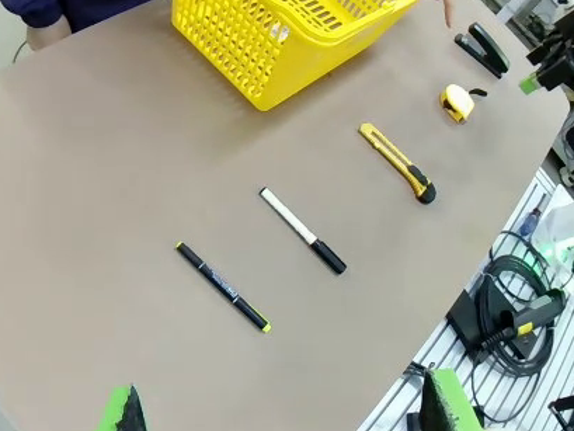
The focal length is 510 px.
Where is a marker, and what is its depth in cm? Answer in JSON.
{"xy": [322, 249], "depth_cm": 59.4}
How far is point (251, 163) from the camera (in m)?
0.619
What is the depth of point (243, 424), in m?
0.494
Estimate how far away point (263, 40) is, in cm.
53.5
